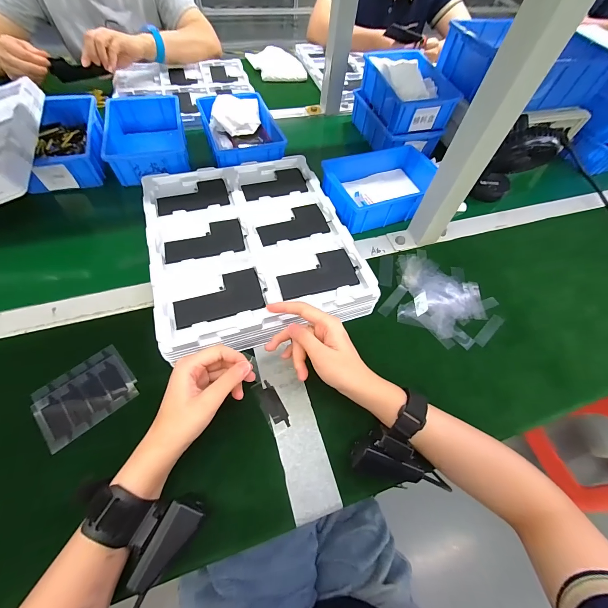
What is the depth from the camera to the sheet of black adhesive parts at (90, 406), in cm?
33.2
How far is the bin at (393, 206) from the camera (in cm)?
51.3
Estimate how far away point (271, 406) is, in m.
0.34
